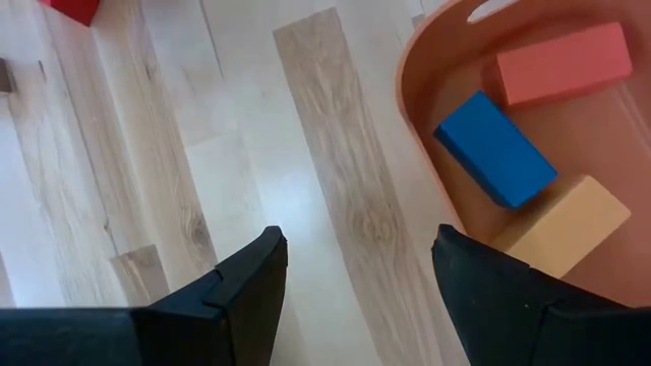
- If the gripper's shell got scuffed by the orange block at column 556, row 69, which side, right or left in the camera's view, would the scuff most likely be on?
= right
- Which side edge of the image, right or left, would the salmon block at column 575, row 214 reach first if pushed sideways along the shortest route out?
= right
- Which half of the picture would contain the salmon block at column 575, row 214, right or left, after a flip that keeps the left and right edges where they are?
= right
